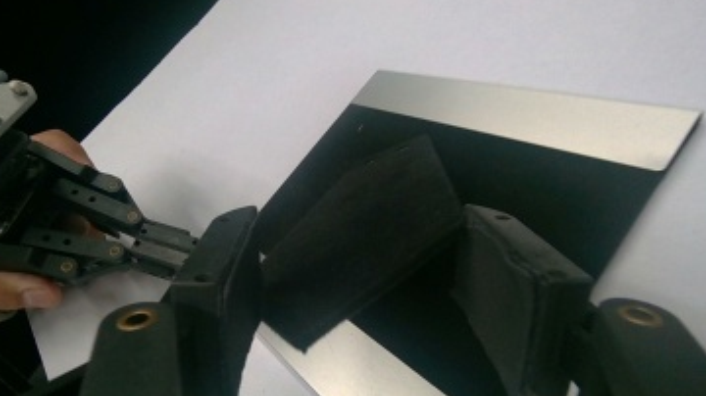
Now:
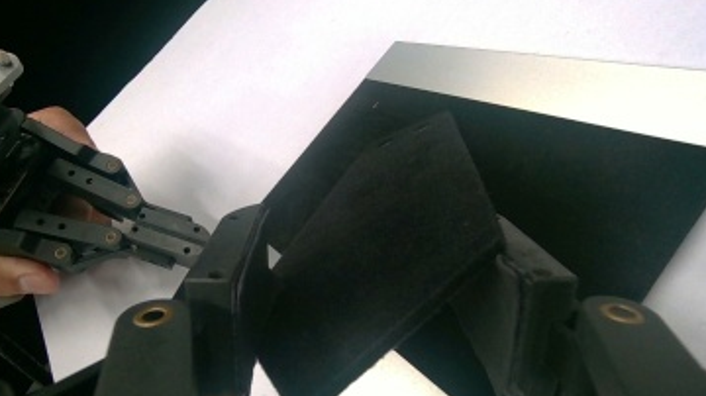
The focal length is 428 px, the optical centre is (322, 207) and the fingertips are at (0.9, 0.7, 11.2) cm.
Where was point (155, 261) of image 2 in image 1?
[156, 273]
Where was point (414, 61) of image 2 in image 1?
[395, 89]
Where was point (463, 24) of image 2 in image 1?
[438, 56]
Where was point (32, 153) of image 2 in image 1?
[37, 174]
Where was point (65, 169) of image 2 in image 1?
[68, 188]
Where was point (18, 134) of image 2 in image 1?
[25, 156]
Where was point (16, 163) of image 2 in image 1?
[23, 183]
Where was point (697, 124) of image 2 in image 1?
[629, 147]
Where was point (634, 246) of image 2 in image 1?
[582, 249]
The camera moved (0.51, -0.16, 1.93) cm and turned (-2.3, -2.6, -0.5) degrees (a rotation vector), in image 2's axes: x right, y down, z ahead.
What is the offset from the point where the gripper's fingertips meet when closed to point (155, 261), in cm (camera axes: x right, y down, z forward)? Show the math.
Same point in image 1: (156, 273)
Lens distortion: small
Corrected for the turn = (156, 273) rotated by (2.3, 2.6, 0.5) degrees = (178, 253)
Parallax in x = 178 - 155 = 23 px
Pixels from centre = 178 - 322 = -144 px
Depth = (focal length · move right - pixels from centre · move ahead) / parallax = (428 · 0.51 - (-144) · 1.93) / 23 = (218.28 - (-277.92)) / 23 = 496.2 / 23 = 21.6 cm
Right of the camera = (x - centre x) · depth / focal length = (155 - 322) · 21.6 / 428 = -8.4 cm
Down from the camera = (y - centre y) · depth / focal length = (261 - 207) · 21.6 / 428 = 2.7 cm
Offset = (right, down, depth) - fingertips = (-8.4, 2.7, 21.6) - (0.9, 0.7, 11.2) = (-9.3, 2.0, 10.4) cm
Between the fingers? no
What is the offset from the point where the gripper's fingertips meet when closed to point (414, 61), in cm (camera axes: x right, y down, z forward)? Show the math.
Same point in image 1: (395, 89)
Lens distortion: small
Corrected for the turn = (395, 89) rotated by (2.3, 2.6, 0.5) degrees = (417, 70)
Parallax in y = 70 - 61 = 9 px, too small to triangulate
Depth by eye ≈ 22.3 cm
Right of the camera = (x - centre x) · depth / focal length = (414 - 322) · 22.3 / 428 = 4.8 cm
Down from the camera = (y - centre y) · depth / focal length = (61 - 207) · 22.3 / 428 = -7.6 cm
Offset = (right, down, depth) - fingertips = (4.8, -7.6, 22.3) - (0.9, 0.7, 11.2) = (3.9, -8.3, 11.1) cm
Between the fingers? no
